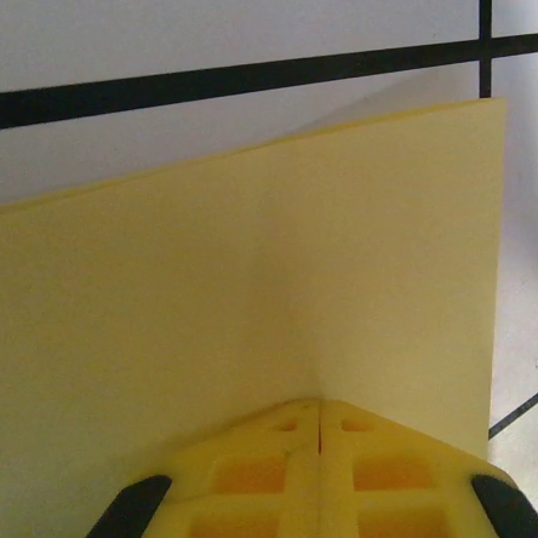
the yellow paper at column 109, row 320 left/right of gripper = Left.
